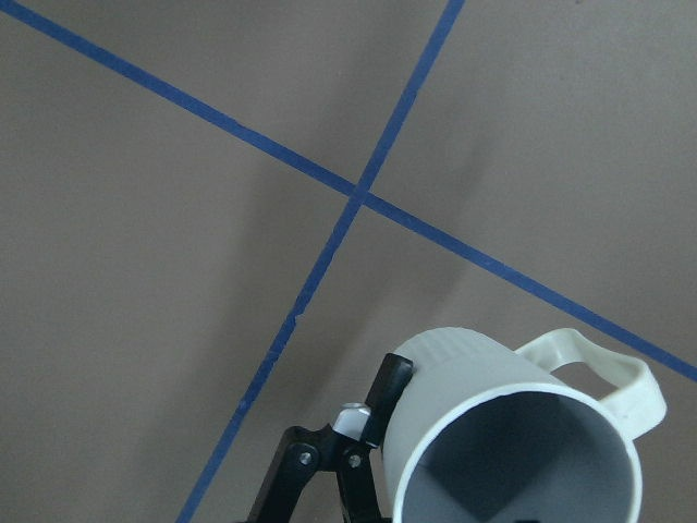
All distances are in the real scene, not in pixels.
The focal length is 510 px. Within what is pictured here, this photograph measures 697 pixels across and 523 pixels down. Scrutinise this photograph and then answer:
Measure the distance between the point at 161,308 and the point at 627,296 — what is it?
1.140 ft

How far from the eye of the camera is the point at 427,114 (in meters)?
0.357

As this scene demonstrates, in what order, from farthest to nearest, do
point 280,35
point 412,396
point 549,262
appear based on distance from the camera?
point 549,262 > point 280,35 > point 412,396

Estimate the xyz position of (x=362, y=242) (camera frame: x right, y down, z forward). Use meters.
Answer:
(0.010, -0.016, 0.371)

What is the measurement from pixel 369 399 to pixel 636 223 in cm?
28.0

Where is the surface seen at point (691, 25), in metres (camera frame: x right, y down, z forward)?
(0.236, -0.165, 0.347)

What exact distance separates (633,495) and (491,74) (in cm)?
28.0

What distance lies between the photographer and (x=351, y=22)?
34.7 centimetres

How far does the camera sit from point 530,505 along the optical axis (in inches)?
7.81

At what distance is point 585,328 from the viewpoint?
1.251 feet

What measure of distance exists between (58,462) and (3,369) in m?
0.084

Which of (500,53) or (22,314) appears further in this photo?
(22,314)

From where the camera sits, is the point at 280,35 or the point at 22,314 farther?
the point at 22,314

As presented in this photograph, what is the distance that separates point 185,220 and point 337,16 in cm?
17.7

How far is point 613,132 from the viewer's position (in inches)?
14.12

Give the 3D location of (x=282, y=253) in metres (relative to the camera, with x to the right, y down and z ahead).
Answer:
(-0.049, -0.008, 0.372)

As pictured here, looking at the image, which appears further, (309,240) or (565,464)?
(309,240)

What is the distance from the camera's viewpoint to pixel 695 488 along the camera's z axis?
0.402 meters

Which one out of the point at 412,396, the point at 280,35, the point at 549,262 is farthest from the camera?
the point at 549,262

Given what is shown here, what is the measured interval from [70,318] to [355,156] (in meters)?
0.244

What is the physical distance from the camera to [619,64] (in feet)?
1.153

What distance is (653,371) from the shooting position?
387 mm

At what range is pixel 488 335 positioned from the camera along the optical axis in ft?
1.252
